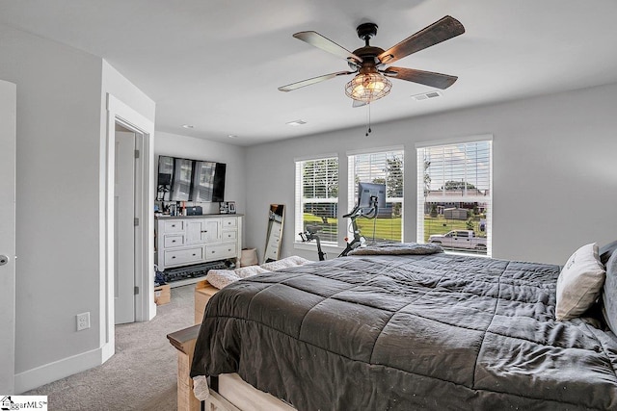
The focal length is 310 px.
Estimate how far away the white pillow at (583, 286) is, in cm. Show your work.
Edge pixels: (581, 246), (579, 315)
True size ~ 28.2 cm
Size in pixels = sqrt((581 - 579)**2 + (315 - 246)**2) = 69 px
Depth = focal length * true size / size in pixels = 310 * 28.2 / 69 = 126.7 cm
